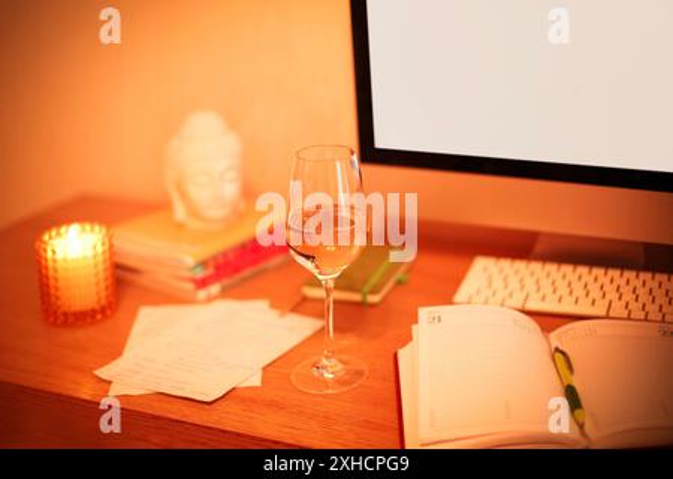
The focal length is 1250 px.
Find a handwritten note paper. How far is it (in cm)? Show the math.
Position in the image: (207, 348)
Endpoints: (99, 374), (317, 321)
Apparent size = sqrt((317 - 99)^2 + (374 - 321)^2) = 224 px
Physical size: about 21.2 cm
Depth = focal length * physical size / apparent size = 1250 * 21.2 / 224 = 118.3 cm
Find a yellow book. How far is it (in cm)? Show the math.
Position in the image: (180, 238)
Endpoints: (114, 244), (269, 226)
Apparent size = sqrt((269 - 114)^2 + (244 - 226)^2) = 156 px
Physical size: about 16.7 cm
Depth = focal length * physical size / apparent size = 1250 * 16.7 / 156 = 133.8 cm
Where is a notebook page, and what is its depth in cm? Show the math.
Position in the image: (483, 376)
Endpoints: (419, 330), (576, 440)
Apparent size = sqrt((576 - 419)^2 + (440 - 330)^2) = 192 px
Physical size: about 16.3 cm
Depth = focal length * physical size / apparent size = 1250 * 16.3 / 192 = 106.1 cm
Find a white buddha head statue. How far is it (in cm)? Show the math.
Position in the image: (204, 172)
Endpoints: (204, 111), (205, 228)
Apparent size = sqrt((205 - 204)^2 + (228 - 111)^2) = 117 px
Physical size: about 12.6 cm
Depth = focal length * physical size / apparent size = 1250 * 12.6 / 117 = 134.6 cm
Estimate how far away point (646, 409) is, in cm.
101.3
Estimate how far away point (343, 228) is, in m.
1.087
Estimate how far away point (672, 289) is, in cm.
120.9
